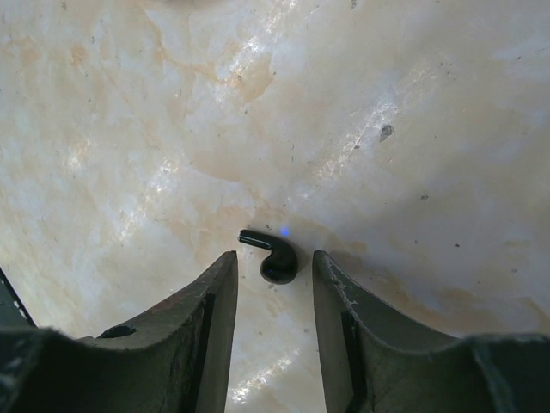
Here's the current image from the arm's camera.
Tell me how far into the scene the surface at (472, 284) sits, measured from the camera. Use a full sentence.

Looking through the camera, the surface at (472, 284) is about 12.3 cm away.

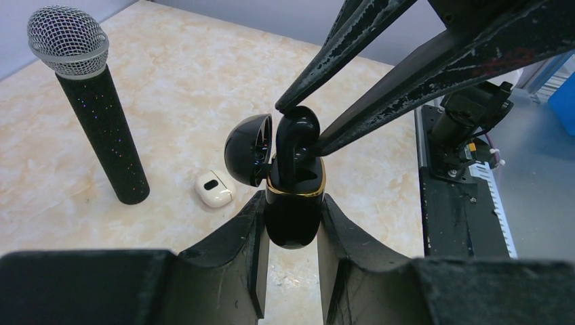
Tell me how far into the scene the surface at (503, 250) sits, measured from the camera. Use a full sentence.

Looking through the camera, the surface at (503, 250) is about 40.5 cm away.

